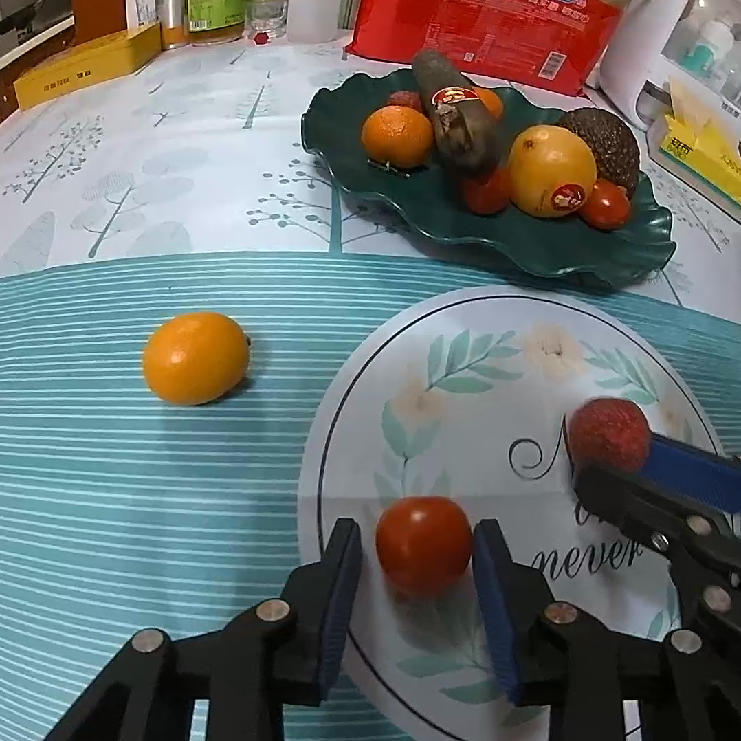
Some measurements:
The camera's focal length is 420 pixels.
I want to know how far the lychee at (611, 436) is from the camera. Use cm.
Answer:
12.9 cm
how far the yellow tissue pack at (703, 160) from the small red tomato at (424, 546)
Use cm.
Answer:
47.4 cm
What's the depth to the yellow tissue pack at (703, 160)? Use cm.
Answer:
29.7 cm
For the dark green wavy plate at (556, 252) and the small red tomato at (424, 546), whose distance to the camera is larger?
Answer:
The dark green wavy plate
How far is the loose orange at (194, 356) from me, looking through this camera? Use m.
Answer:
0.116 m
